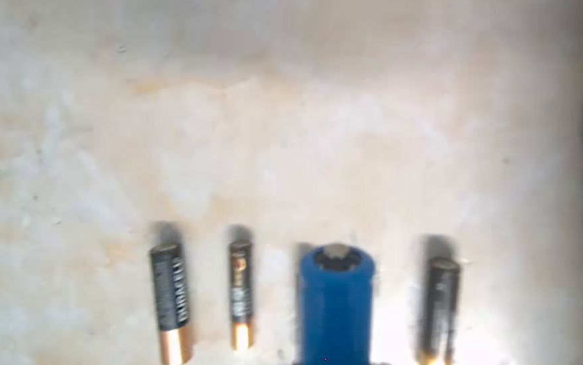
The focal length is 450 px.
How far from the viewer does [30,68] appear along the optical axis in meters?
0.21

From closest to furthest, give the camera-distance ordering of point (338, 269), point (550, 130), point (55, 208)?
1. point (338, 269)
2. point (550, 130)
3. point (55, 208)

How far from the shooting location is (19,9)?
20.7 centimetres

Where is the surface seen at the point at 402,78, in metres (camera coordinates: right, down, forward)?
(0.046, -0.040, 0.178)

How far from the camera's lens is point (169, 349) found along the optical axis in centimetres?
21.1

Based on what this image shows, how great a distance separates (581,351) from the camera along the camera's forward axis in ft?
0.60

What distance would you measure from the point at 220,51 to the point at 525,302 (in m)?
0.16

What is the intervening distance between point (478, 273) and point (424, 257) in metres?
0.02

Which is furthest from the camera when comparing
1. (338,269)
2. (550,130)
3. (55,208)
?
(55,208)

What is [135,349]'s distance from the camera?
227 mm

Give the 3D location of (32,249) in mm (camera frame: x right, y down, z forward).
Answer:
(-118, 27, 228)

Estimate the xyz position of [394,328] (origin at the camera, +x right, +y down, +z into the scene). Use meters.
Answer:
(0.046, 0.059, 0.199)

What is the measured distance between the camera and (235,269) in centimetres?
20.0

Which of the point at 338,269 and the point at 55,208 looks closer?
the point at 338,269

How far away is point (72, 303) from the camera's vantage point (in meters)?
0.23

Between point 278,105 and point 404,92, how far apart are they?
0.174 ft

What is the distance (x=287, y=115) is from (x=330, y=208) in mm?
42

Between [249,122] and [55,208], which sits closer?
[249,122]

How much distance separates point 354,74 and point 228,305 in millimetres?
111

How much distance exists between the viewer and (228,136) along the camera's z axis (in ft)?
0.65

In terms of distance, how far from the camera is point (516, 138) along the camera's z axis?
0.17 meters

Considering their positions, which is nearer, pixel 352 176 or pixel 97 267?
pixel 352 176

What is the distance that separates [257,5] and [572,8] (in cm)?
12.7
